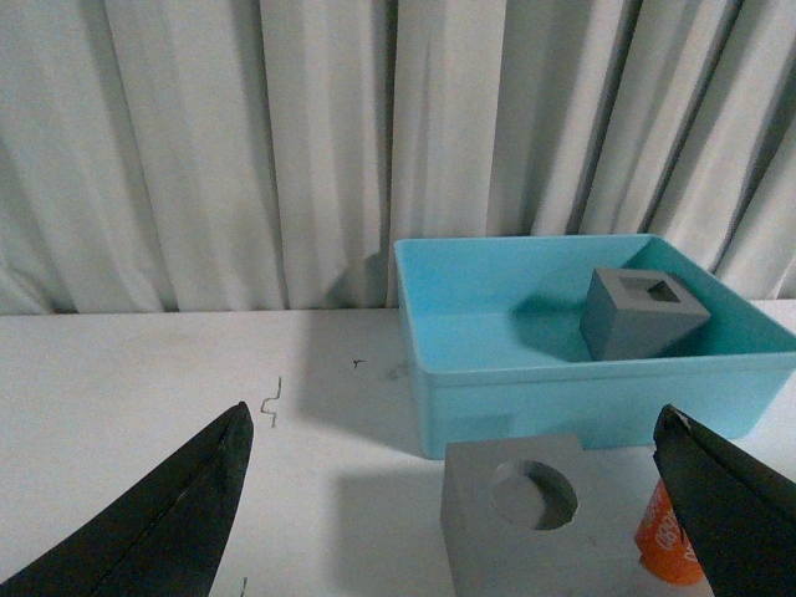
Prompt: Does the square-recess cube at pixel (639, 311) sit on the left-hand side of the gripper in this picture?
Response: Nope

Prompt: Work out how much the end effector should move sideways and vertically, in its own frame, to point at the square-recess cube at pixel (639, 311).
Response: 22.2 centimetres right, 17.0 centimetres down

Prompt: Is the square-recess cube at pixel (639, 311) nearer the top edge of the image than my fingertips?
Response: Yep

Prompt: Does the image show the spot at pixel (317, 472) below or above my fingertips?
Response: Below

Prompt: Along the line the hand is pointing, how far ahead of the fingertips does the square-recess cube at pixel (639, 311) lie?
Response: 32.7 centimetres

